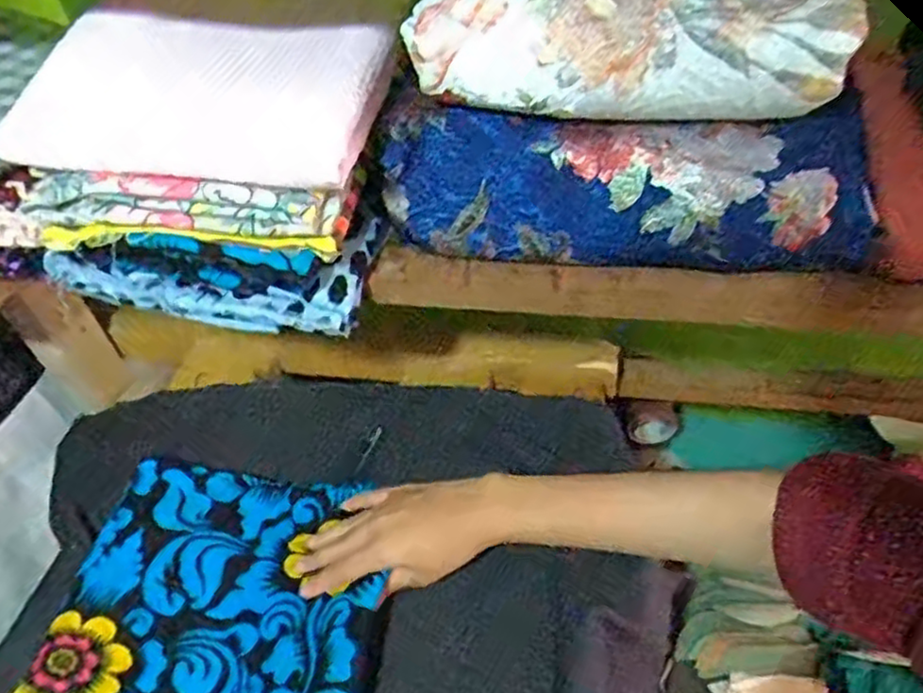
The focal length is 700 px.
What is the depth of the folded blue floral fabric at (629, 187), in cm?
43.0
